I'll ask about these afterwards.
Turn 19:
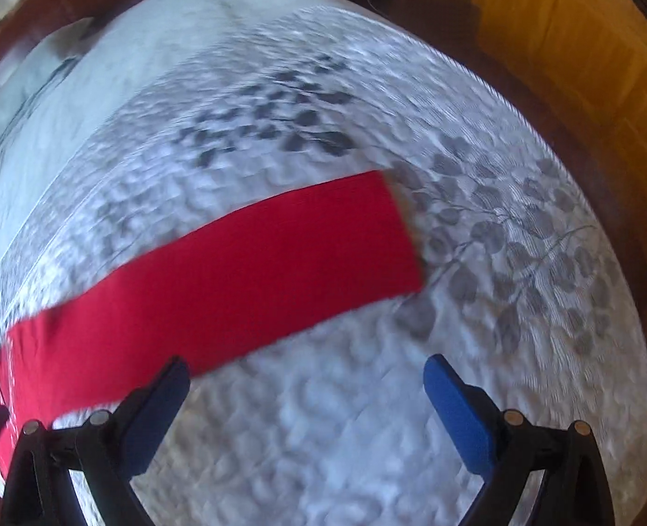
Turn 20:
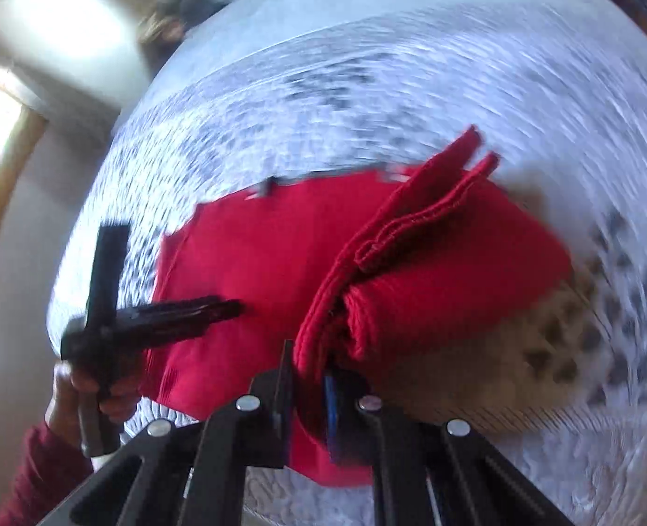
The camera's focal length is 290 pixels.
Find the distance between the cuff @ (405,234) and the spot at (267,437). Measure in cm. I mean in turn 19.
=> 14.7
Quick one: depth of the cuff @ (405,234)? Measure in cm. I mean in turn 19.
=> 16.6
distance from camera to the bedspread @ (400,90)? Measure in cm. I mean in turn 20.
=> 31.9
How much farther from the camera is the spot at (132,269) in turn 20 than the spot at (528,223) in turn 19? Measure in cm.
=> 26.3
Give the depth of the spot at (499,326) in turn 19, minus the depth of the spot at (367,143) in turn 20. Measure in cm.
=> -17.0
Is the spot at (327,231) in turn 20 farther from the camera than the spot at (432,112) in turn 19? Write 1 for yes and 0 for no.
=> 1
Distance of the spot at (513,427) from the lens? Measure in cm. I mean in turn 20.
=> 15.0
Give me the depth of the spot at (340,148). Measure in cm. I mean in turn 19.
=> 19.3
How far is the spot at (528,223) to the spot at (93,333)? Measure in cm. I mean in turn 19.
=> 35.8
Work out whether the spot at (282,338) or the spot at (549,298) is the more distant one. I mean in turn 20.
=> spot at (282,338)
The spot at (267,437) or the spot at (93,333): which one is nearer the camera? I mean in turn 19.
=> spot at (267,437)
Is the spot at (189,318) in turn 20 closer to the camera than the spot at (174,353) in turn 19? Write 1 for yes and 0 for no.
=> 0
